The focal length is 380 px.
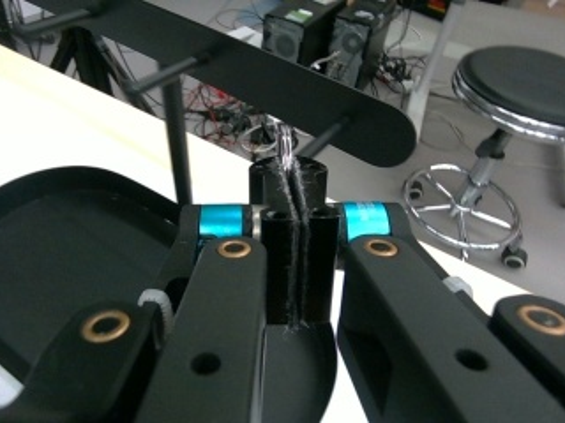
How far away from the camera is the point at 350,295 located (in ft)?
0.258

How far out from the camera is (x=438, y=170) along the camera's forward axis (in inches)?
55.60

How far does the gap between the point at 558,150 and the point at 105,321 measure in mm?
2009

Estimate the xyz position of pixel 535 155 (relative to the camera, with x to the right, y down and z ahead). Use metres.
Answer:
(1.045, -0.230, 1.663)

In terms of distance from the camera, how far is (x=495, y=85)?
2.712 feet

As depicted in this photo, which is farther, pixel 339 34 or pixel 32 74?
pixel 339 34

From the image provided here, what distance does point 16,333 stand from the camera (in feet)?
0.796

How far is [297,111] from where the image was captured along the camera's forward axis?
154 mm

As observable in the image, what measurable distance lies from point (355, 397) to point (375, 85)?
1783mm

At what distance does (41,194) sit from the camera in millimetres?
315

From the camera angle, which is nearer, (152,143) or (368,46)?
(152,143)

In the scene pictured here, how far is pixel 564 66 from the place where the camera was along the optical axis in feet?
3.002

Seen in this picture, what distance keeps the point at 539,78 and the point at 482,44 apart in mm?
1010

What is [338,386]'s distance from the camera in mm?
252

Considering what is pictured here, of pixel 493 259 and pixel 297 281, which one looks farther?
pixel 493 259

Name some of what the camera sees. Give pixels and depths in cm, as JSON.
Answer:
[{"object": "bar", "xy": [251, 74], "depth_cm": 15.5}]

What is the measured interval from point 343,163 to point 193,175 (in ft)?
3.746

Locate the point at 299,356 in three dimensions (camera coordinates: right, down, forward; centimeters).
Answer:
(1.1, 9.9, 26.1)
